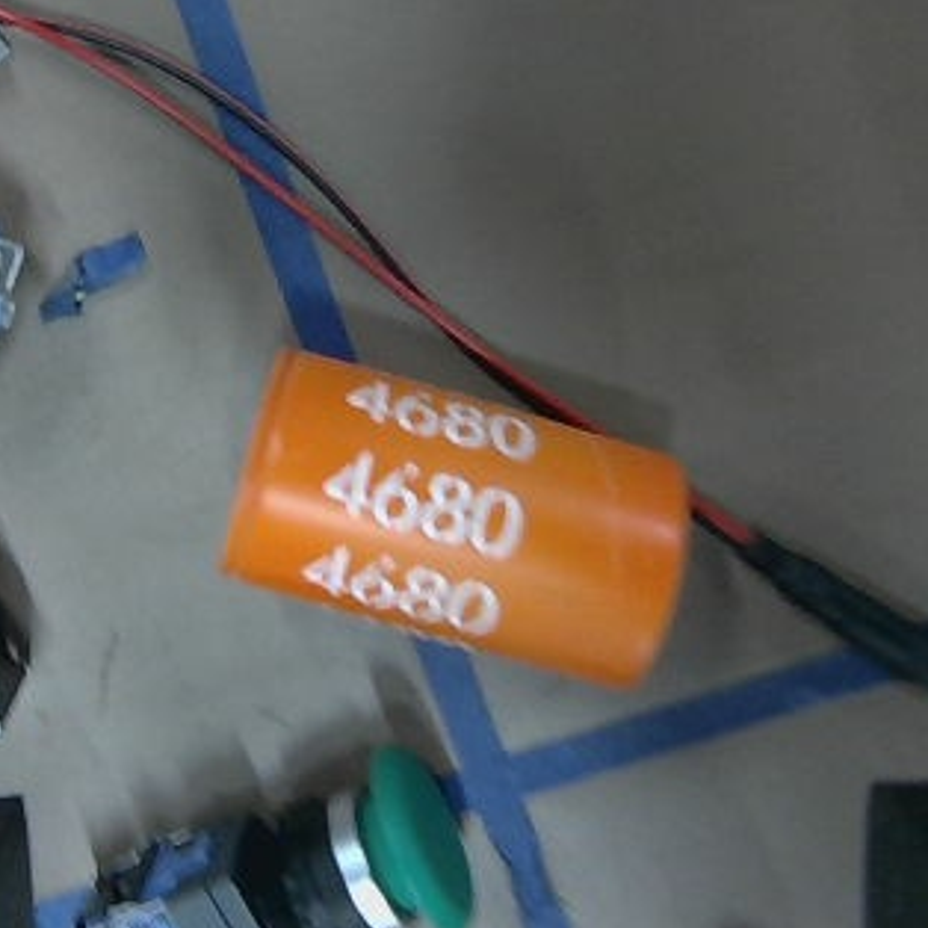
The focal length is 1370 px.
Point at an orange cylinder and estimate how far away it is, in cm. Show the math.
Location: (462, 518)
Endpoints: (245, 460), (678, 580)
Apparent size = √((678 − 245)² + (580 − 460)²) = 449 px
True size ≈ 8.0 cm
Depth = focal length × true size ÷ apparent size = 1370 × 8.0 ÷ 449 = 24.4 cm
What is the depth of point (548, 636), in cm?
24.8
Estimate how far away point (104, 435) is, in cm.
29.3
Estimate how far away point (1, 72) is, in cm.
28.4
